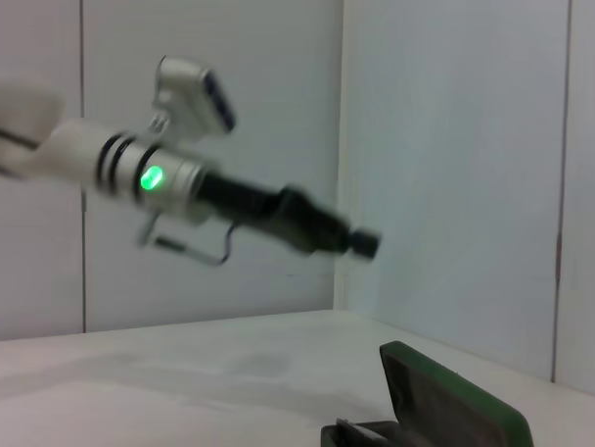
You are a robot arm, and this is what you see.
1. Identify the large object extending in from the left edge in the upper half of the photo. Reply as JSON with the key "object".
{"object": "robot arm"}
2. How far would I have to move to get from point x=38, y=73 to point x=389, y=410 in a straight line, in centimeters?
They're about 55.9 cm apart.
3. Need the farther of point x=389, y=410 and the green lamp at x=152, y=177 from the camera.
Probably point x=389, y=410.
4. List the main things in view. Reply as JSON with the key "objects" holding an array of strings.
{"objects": ["robot arm", "green light", "dark green case with raised lid", "white table", "pale wall panels"]}
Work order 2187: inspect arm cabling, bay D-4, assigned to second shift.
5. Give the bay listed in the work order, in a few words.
Bay D-4
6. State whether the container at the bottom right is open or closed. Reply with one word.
Open
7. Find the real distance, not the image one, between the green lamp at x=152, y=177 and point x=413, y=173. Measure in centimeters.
Looks like 42.9 cm.
